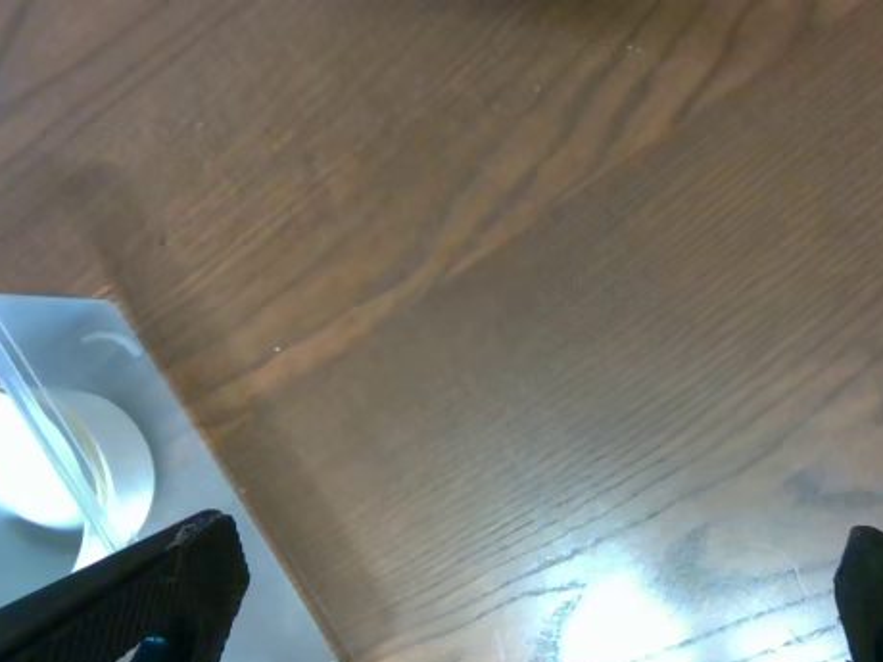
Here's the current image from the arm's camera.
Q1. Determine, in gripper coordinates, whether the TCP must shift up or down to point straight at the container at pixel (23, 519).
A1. Down

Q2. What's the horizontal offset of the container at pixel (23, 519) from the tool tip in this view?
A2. 29.8 centimetres to the left

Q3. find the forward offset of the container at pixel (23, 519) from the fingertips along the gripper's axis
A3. Approx. 21.0 centimetres

